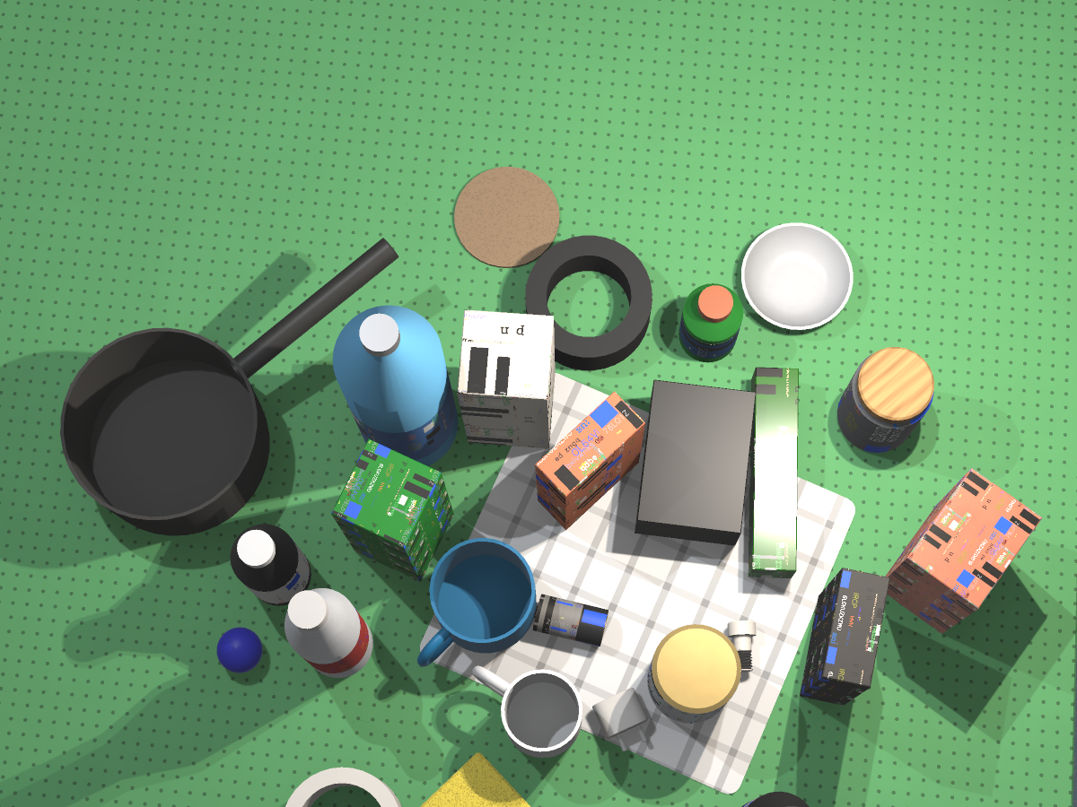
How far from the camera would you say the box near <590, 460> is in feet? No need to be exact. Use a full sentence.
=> The estimated depth of the box near <590, 460> from the camera is 6 feet.
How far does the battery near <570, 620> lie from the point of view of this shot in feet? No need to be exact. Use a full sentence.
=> The camera is separated from the battery near <570, 620> by 6 feet.
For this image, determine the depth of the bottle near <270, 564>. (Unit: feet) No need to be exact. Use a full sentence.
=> The distance from the camera to the bottle near <270, 564> is 6 feet.
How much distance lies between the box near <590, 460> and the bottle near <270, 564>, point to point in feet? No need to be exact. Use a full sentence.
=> The vector from the box near <590, 460> to the bottle near <270, 564> has a length of 1 foot.
